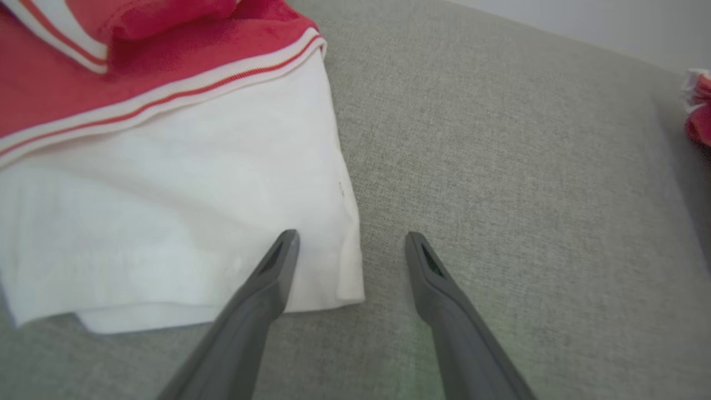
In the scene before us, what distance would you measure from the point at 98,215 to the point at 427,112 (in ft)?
0.507

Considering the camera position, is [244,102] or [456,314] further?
[244,102]

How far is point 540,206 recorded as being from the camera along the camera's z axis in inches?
5.02

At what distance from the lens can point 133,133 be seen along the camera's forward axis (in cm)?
11.1

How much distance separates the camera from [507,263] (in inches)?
4.50

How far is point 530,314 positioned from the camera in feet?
0.347

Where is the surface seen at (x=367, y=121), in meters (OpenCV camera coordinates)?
(0.007, -0.041, 0.145)

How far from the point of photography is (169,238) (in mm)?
97

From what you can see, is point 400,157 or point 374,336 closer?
point 374,336

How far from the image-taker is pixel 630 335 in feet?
0.343

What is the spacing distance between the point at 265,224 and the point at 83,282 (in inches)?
2.37

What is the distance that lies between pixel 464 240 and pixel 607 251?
68mm

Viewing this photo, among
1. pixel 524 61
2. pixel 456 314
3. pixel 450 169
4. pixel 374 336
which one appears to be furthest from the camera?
pixel 524 61

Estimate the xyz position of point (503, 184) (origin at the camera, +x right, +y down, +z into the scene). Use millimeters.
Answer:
(72, -7, 132)

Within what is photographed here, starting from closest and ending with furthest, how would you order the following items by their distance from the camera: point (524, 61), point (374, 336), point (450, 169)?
point (374, 336), point (450, 169), point (524, 61)

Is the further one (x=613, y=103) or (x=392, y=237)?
(x=613, y=103)

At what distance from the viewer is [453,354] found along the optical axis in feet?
0.218

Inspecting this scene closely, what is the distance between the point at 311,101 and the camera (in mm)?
129

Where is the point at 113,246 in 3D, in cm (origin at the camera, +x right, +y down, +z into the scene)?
(-8.4, 1.7, 9.3)

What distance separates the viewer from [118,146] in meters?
0.108

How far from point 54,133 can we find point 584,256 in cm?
22.5

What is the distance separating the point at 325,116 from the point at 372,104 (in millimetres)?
37

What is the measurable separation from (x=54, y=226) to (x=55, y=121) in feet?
0.143
